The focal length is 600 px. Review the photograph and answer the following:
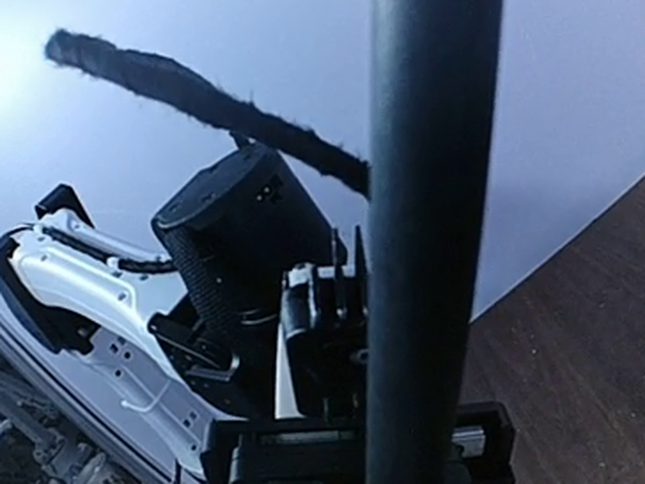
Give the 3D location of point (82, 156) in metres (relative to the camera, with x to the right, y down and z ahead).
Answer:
(-0.307, -0.103, 0.720)

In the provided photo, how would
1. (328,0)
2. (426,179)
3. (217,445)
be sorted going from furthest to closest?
(328,0) → (217,445) → (426,179)

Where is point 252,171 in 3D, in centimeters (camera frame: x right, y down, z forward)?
(-2.6, -2.6, 22.1)

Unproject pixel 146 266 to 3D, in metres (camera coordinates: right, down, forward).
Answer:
(-0.106, 0.016, 0.352)

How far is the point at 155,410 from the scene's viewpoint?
530 mm

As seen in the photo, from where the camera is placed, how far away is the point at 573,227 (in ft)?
2.504

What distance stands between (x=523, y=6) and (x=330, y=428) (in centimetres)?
65.3

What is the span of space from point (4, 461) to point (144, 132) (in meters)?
3.838

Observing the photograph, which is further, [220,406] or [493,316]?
[493,316]

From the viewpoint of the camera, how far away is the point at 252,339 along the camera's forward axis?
248 mm

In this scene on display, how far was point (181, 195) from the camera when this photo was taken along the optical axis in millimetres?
246

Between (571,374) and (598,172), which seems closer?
(571,374)

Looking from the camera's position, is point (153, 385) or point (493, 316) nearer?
point (153, 385)

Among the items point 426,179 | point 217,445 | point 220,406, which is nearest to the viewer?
point 426,179

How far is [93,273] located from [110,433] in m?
0.584

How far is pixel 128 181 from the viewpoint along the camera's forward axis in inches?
28.76

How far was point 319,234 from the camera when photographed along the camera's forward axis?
0.229m

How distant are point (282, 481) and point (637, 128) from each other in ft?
2.424

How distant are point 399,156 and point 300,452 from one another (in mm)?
145

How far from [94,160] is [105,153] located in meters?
0.017

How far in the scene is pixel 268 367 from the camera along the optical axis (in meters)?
0.281

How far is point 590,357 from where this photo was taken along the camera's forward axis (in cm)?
52.9

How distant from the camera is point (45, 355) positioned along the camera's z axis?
81.8cm
